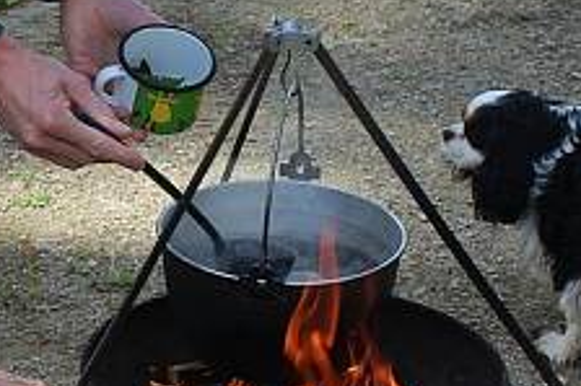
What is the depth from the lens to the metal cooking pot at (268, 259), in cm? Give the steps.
Edge pixels: (162, 260), (402, 259)
Physical span across the view ≈ 38.5 cm
Apparent span = √((402 − 162)² + (260 − 259)²) = 240 px
Focal length ≈ 1860 px
Depth = focal length × physical span ÷ apparent span = 1860 × 38.5 ÷ 240 = 298.4 cm
